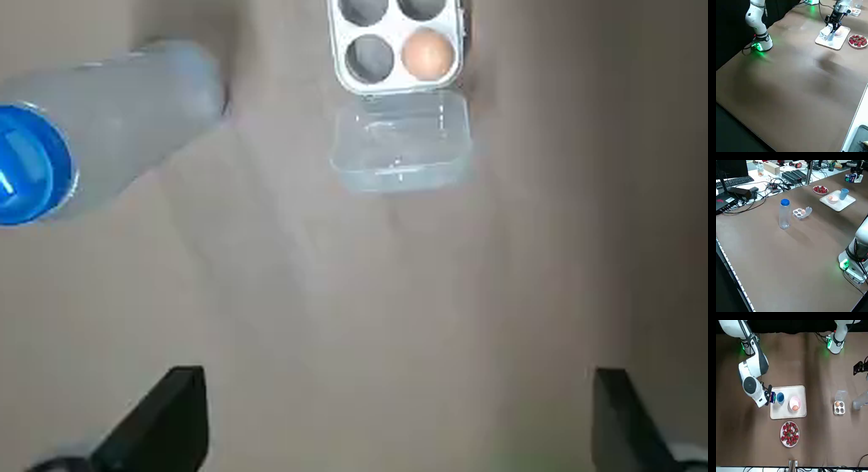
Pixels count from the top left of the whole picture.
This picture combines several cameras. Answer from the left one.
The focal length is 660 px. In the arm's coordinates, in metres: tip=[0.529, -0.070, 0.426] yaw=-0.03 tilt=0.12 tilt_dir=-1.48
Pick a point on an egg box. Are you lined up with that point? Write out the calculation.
Egg box: at (392, 24)
Spot straight below the gripper: (429, 113)
Gap right in the picture ~ -0.028 m
Gap up in the picture ~ 0.069 m
Picture right, in the arm's axes = (cos(yaw), sin(yaw)) = (cos(-0.03), sin(-0.03)) = (1.000, -0.030)
Picture up, in the arm's axes = (-sin(yaw), cos(yaw)) = (0.030, 1.000)
Move = gap right * picture right + gap up * picture up = -0.028 * (1.000, -0.030) + 0.069 * (0.030, 1.000) = (-0.026, 0.070) m
New position = tip + move = (0.529, -0.070) + (-0.026, 0.070) = (0.503, 0.000) m
Distance to move = sqrt((-0.026)**2 + 0.070**2) = 0.075 m
Lined up (within 0.02 m)? 0.075 >= 0.02, so no
